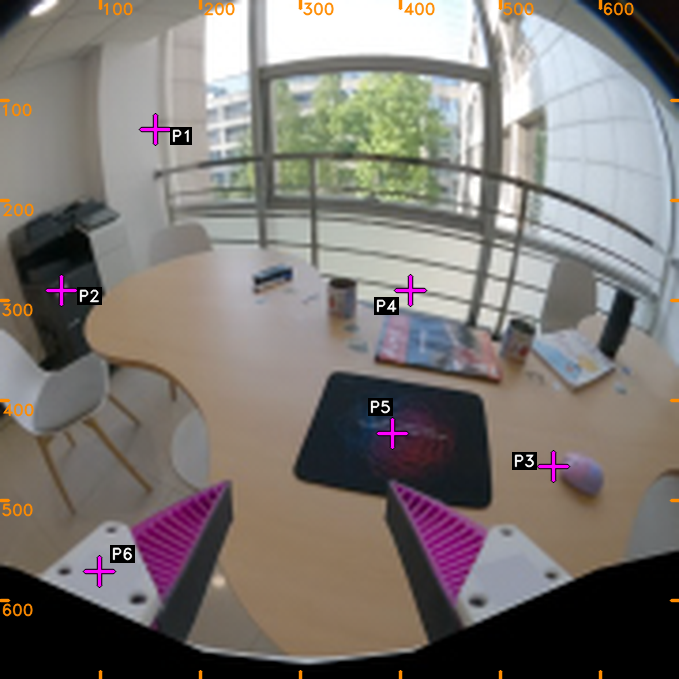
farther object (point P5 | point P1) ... point P1
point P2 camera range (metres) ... 1.28
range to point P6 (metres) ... 0.05
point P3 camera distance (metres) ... 0.44
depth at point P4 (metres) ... 2.15
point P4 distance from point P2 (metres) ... 2.14
